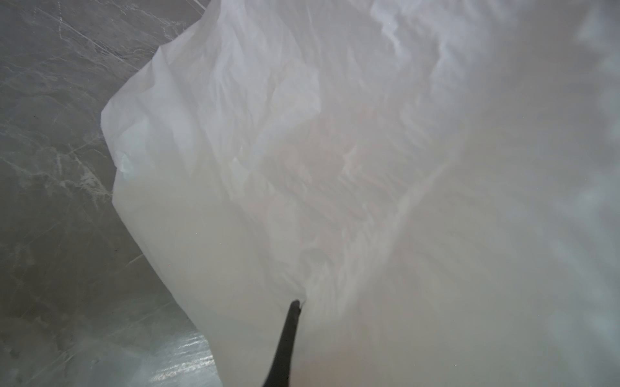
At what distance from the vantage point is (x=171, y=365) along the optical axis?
0.191 metres

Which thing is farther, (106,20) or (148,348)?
(106,20)

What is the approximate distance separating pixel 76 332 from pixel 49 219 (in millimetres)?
93

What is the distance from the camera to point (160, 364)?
0.188m

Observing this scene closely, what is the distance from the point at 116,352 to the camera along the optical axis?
182mm

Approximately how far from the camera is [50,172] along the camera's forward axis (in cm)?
19.4

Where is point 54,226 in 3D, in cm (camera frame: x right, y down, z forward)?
(-21.5, 3.0, 18.7)

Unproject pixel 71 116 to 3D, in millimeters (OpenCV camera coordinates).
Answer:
(-221, -65, 206)

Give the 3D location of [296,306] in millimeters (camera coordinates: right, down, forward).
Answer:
(-3, 46, 92)

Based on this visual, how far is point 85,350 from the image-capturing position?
0.177m

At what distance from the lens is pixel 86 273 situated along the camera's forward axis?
18.7 centimetres

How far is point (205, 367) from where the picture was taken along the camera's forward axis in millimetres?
197

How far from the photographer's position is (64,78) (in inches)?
8.32

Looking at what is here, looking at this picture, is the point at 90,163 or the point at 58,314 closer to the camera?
the point at 58,314

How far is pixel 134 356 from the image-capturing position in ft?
0.606

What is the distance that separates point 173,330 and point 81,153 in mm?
176

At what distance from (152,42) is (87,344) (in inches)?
11.06

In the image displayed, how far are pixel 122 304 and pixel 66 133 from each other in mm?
157

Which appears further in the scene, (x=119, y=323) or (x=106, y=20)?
(x=106, y=20)

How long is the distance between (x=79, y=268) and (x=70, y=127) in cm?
12.3

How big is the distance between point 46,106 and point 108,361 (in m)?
0.222
